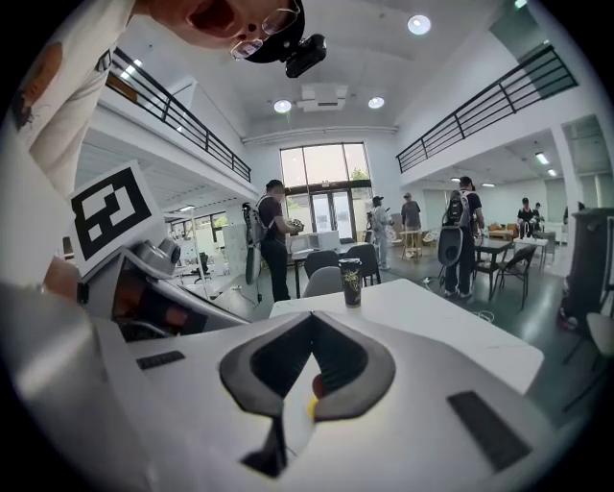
does the cup seen at (350, 282) sit closer to the lens than the point at (426, 165) does
Return a boolean. true
Can you tell how far the point at (358, 285) is from the camera? (Unit: meters) Use a full sentence. From the lens, the point at (358, 285) is about 0.53 m away.
need distance the cup seen at (350, 282) to the point at (358, 285)
(Unit: meters) Use a full sentence. The point at (358, 285) lies at a distance from the cup seen at (350, 282) of about 0.04 m.
Which of the point at (256, 119) and the point at (316, 250) is at the greater distance from the camera? Use a full sentence. Of the point at (256, 119) and the point at (316, 250), the one farther from the camera is the point at (256, 119).
Is the point at (325, 306) nearer than 0.8 m to the camera or not? Return a boolean. true
